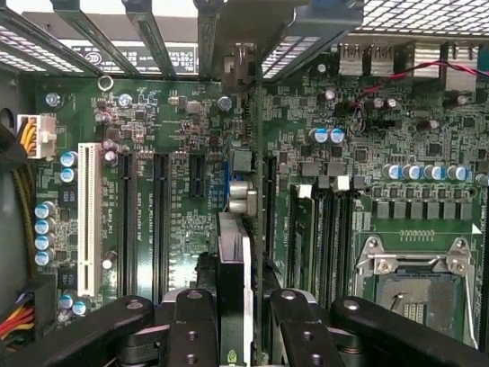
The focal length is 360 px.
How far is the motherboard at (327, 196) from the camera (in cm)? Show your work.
Actual size ~ 27.4 cm
Edges: (37, 178), (486, 206)
Apparent size = sqrt((486 - 37)**2 + (206 - 178)**2) = 450 px
Depth = focal length * actual size / apparent size = 360 * 27.4 / 450 = 21.9 cm
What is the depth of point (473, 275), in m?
0.218
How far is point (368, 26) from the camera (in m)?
0.166
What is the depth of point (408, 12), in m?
0.146
